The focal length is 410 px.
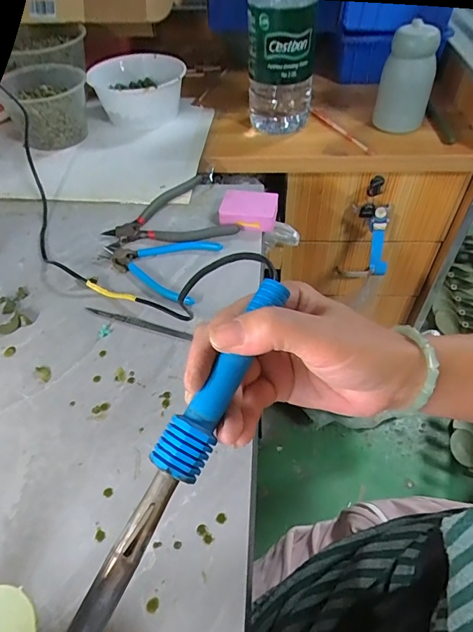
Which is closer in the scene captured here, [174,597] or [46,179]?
[174,597]

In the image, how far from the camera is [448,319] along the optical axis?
1240mm

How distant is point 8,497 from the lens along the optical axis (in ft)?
1.130

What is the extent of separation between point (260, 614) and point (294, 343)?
32.5 centimetres

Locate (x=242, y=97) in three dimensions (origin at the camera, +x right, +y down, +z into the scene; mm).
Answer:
(12, -438, 830)

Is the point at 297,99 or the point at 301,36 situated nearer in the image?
the point at 301,36

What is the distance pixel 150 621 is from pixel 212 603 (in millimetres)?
44

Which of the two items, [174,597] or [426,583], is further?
[426,583]

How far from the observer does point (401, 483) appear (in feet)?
3.380

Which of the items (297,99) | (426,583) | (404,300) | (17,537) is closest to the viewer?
(17,537)

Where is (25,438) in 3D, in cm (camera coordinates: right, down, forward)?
(-19.3, 11.2, 37.8)

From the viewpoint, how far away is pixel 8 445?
373 millimetres

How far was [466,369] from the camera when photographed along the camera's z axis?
0.883ft

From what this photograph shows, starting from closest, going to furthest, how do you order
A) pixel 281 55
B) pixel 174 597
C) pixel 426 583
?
pixel 174 597, pixel 426 583, pixel 281 55

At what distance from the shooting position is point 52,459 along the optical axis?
1.193ft

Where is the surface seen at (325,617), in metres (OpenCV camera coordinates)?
(0.075, 0.254, 0.348)

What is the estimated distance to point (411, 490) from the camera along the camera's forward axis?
3.378 feet

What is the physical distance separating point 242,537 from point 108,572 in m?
0.153

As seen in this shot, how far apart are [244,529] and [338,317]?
198 millimetres

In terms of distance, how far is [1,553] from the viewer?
314mm

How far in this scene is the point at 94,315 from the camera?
473mm

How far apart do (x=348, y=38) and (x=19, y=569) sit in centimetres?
111.5

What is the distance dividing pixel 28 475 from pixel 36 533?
52mm
